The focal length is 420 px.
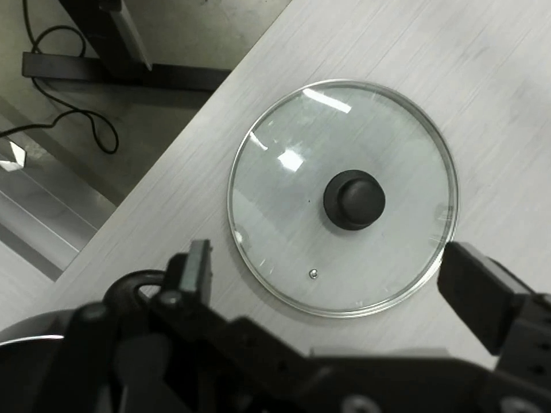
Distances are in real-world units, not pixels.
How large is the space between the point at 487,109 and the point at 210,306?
372 mm

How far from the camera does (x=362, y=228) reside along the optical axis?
1.429 feet

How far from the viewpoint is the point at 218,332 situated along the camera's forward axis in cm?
9.4

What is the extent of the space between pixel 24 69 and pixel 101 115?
241 mm

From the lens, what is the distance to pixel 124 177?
1.282 meters

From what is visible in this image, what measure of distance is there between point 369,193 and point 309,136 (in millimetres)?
90

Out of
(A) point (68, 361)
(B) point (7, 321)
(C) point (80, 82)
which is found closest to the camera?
(A) point (68, 361)

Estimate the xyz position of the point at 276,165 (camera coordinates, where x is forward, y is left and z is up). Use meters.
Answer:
(0.448, -0.001, 0.044)

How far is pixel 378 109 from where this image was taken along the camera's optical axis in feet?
1.518

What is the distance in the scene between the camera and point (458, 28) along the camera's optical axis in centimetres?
47.6

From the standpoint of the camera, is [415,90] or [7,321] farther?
[415,90]

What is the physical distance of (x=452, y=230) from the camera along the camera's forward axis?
0.474 meters

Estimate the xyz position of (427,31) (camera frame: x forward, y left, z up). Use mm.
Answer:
(470, -164, 190)

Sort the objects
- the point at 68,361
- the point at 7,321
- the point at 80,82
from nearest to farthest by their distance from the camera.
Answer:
the point at 68,361 < the point at 7,321 < the point at 80,82

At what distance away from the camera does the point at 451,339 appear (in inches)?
19.18

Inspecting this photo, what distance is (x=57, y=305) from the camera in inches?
16.40

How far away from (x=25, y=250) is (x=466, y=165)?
0.480m

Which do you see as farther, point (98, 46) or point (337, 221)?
point (98, 46)

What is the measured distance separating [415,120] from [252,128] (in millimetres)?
178

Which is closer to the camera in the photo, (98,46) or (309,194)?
(309,194)

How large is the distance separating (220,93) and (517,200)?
0.352 metres

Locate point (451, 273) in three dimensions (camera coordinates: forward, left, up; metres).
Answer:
(0.158, -0.064, -0.025)

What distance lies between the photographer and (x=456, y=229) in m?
0.483
